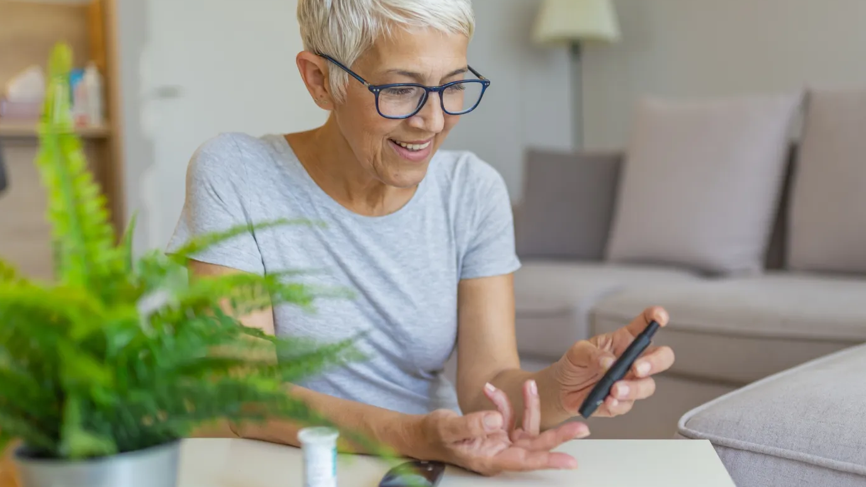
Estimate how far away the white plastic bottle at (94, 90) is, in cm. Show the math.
Edge pixels: (91, 62), (94, 127)
True span ≈ 28.1 cm
Span in pixels = √((94 − 91)² + (127 − 62)²) = 65 px
Focal length ≈ 900 px
Depth = focal length × true span / span in pixels = 900 × 28.1 / 65 = 389.1 cm
